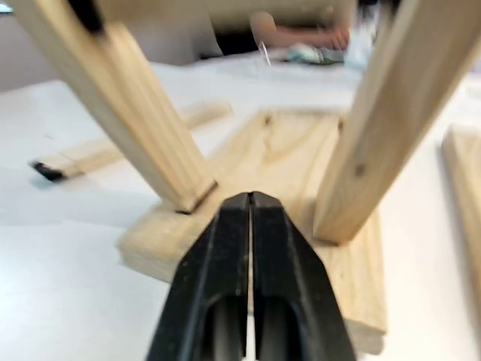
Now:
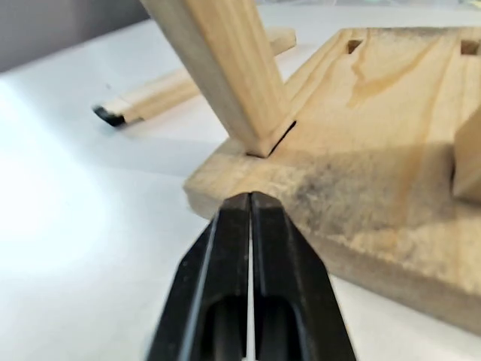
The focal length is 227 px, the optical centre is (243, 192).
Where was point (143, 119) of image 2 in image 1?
[84, 173]
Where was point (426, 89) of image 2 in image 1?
[312, 155]
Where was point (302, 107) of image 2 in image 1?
[224, 168]
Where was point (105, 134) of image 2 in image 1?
[41, 189]
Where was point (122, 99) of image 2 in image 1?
[63, 155]
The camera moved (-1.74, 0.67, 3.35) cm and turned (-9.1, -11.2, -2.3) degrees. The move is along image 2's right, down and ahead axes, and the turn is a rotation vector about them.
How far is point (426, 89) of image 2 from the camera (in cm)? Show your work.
Match in image 1: (312, 155)
Lens distortion: small
Corrected for the turn = (312, 155) rotated by (9.1, 11.2, 2.3) degrees = (371, 116)
Shift in x = 371 - 426 = -55 px
Pixels from centre = 371 - 243 = 128 px
Depth = (focal length * move right - pixels from centre * move ahead) / shift = (227 * (-1.74) - 128 * 3.35) / (-55) = (-394.98 - 428.8) / (-55) = -823.78 / (-55) = 15.0 cm
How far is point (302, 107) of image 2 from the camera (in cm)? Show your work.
Match in image 1: (224, 168)
Lens distortion: small
Corrected for the turn = (224, 168) rotated by (9.1, 11.2, 2.3) degrees = (270, 130)
Shift in x = 270 - 302 = -32 px
Pixels from centre = 270 - 243 = 27 px
Depth = (focal length * move right - pixels from centre * move ahead) / shift = (227 * (-1.74) - 27 * 3.35) / (-32) = (-394.98 - 90.45) / (-32) = -485.43 / (-32) = 15.2 cm
